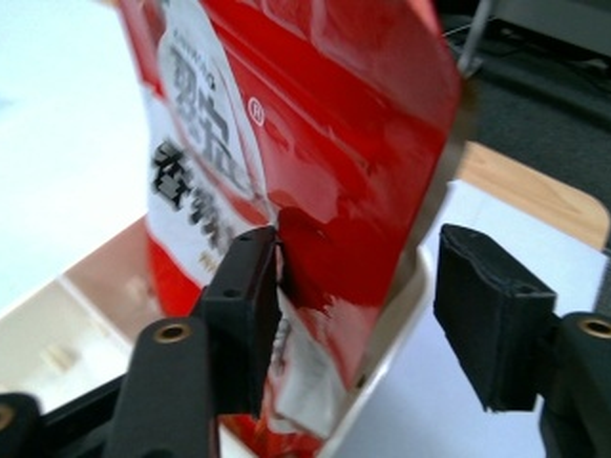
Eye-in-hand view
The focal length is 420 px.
[request] please estimate depth for the bag @ (300, 124)
(Unit: centimeters) A rough figure will do. Digits only.
[reply] 9
[request] please estimate depth for the surface at (77, 275)
(Unit: centimeters) A rough figure will do. Digits only.
[reply] 20
[request] Which of the surface at (575, 54) and the surface at (92, 361) is the camera farther from?
[reply] surface at (575, 54)
[request] Which is the closer of the two, the surface at (94, 222) or the surface at (155, 264)?
[reply] surface at (155, 264)
[request] Please tell me the depth of the surface at (291, 298) as seen from the camera. (Unit: centimeters) A rough figure will do. Digits only.
[reply] 11
[request] Give me the depth of the surface at (325, 394). (Unit: centimeters) A rough figure will do. Digits only.
[reply] 11
